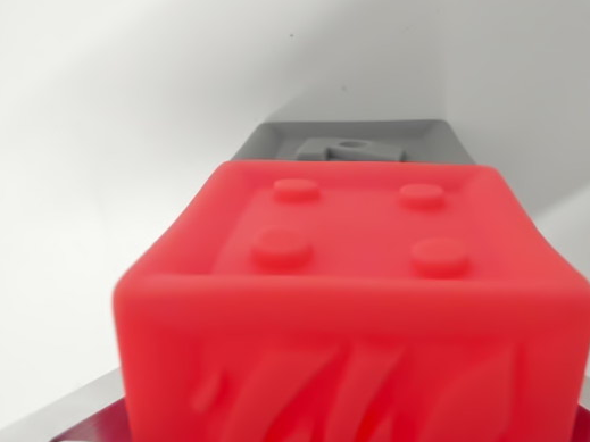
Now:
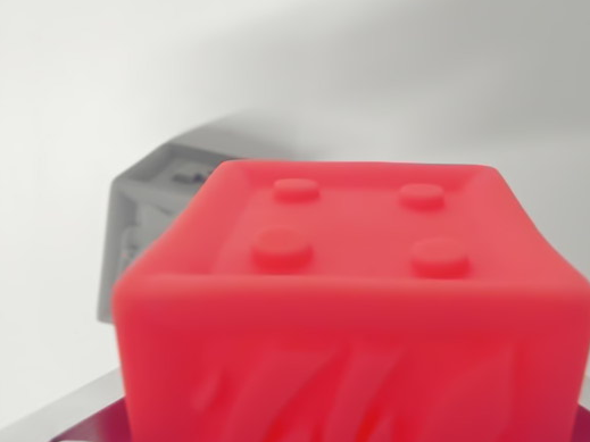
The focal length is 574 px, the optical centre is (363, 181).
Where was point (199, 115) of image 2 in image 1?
[301, 73]
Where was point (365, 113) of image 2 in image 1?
[541, 9]
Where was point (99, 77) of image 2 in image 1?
[153, 52]
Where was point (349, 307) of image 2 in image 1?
moved
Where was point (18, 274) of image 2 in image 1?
[106, 348]
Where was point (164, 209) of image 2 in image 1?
hidden
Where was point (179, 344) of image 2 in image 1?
on the gripper
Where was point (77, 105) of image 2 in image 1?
[133, 99]
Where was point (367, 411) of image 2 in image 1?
moved
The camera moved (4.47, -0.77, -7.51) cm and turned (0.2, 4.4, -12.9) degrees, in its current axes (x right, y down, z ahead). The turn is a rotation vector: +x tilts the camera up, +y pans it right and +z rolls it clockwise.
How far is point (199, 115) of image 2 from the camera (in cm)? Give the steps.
Same point in image 1: (301, 73)
Lens distortion: small
Corrected for the turn = (301, 73) rotated by (-0.2, -4.4, 12.9) degrees = (282, 58)
Parallax in x = 282 − 199 = 83 px
Pixels from centre = 282 − 363 = -81 px
Depth = (focal length × move right − pixels from centre × move ahead) / parallax = (574 × 4.47 − (-81) × (-7.51)) / 83 = (2565.78 − 608.31) / 83 = 1957.47 / 83 = 23.6 cm
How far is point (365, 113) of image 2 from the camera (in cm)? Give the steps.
Same point in image 1: (541, 9)
Lens distortion: small
Corrected for the turn = (541, 9) rotated by (-0.2, -4.4, 12.9) degrees = (526, 53)
Parallax in x = 526 − 365 = 161 px
Pixels from centre = 526 − 363 = 163 px
Depth = (focal length × move right − pixels from centre × move ahead) / parallax = (574 × 4.47 − 163 × (-7.51)) / 161 = (2565.78 − (-1224.13)) / 161 = 3789.91 / 161 = 23.5 cm
